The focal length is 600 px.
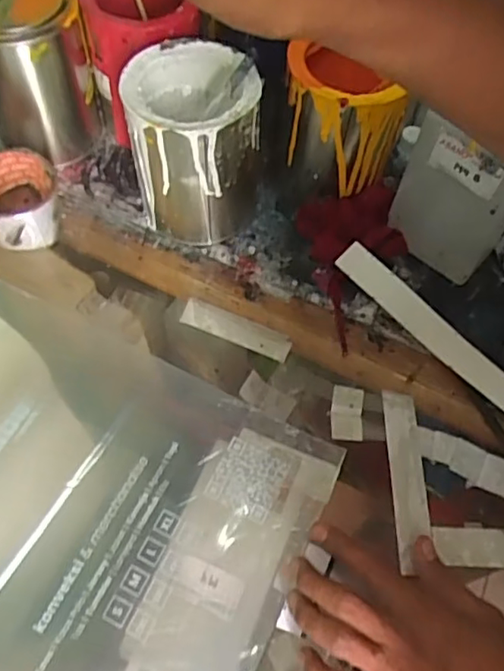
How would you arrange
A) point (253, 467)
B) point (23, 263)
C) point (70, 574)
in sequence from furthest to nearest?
point (23, 263) > point (253, 467) > point (70, 574)

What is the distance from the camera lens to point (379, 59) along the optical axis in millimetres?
237

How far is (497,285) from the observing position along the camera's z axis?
561mm

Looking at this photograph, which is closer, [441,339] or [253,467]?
[253,467]

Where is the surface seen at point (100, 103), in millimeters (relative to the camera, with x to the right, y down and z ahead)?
(-153, -235, 601)

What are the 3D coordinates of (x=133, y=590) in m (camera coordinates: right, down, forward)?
(-0.082, 0.175, 0.419)

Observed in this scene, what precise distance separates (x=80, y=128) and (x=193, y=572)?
0.427m

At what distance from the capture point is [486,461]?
476 millimetres

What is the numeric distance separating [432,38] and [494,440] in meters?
0.358

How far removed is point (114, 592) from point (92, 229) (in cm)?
31.4

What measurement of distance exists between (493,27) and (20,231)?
16.53 inches

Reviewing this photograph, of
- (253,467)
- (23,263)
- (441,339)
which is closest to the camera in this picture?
(253,467)

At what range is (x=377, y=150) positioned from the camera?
20.81 inches

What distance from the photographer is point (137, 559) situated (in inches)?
16.90

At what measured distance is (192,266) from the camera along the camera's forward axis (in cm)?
55.0

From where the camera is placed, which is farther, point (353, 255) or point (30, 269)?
point (30, 269)

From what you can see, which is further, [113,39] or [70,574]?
[113,39]

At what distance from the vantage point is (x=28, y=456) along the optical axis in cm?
54.1

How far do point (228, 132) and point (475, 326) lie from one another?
0.277 metres

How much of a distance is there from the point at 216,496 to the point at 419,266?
0.283 m

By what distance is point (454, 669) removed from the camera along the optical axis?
0.365m

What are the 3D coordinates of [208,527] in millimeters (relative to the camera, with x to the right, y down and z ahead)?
(-32, 141, 445)

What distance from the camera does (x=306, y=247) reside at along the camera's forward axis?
0.553 m
